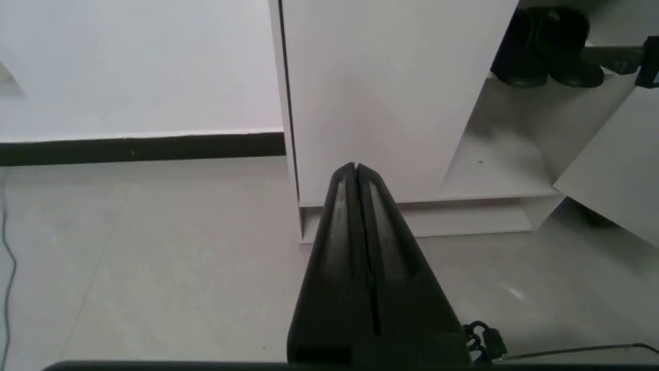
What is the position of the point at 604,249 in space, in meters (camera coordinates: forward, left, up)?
(0.623, -0.525, -0.114)

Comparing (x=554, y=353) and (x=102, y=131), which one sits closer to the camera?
(x=554, y=353)

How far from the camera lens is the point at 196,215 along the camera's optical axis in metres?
0.643

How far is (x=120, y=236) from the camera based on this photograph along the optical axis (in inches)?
24.23

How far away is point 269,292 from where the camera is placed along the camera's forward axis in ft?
1.847

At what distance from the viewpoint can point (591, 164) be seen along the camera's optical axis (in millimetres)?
471

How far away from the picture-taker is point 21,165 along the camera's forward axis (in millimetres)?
689

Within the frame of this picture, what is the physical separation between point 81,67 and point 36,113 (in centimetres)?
15.2

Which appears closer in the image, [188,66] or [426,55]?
[426,55]

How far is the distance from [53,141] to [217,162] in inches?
12.46

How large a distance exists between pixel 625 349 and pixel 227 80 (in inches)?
31.09

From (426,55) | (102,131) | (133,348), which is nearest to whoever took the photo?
(426,55)

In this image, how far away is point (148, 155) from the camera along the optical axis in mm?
697

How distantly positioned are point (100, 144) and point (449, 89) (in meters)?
0.665

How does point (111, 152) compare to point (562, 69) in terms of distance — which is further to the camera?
point (111, 152)

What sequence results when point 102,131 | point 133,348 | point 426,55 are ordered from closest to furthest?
1. point 426,55
2. point 133,348
3. point 102,131

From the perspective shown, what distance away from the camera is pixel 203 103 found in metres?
0.632

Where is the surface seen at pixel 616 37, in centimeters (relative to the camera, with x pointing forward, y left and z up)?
(41.8, -36.6, 19.1)

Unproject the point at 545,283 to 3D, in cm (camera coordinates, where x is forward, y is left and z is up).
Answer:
(58.1, -38.4, -16.6)

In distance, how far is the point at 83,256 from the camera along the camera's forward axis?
1.943 ft

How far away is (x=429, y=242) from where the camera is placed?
2.066 feet

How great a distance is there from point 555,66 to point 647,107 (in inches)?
4.43

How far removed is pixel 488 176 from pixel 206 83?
51.4 cm
